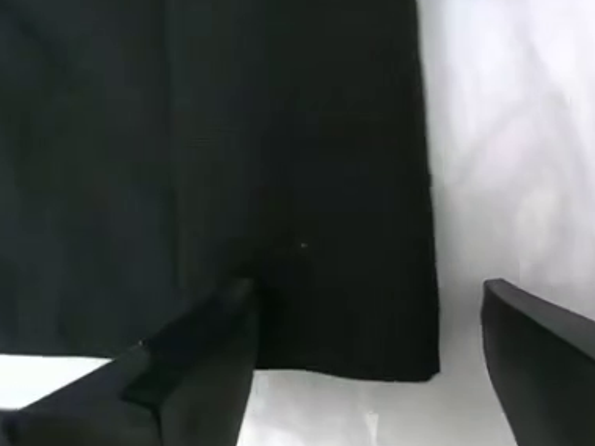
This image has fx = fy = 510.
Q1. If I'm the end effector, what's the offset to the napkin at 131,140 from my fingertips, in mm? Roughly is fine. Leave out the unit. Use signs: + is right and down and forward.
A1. (-61, -30, 36)

